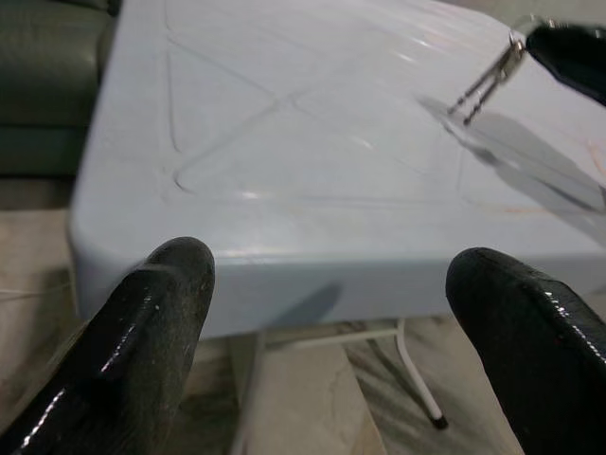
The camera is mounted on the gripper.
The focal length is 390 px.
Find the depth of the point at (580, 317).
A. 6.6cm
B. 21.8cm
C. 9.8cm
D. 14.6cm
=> A
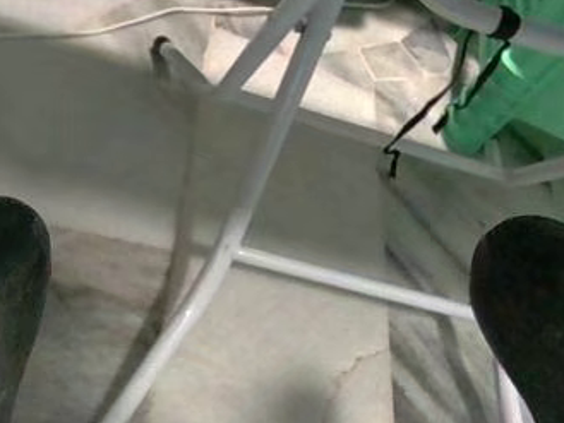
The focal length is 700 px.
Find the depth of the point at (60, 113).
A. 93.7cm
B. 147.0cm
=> A
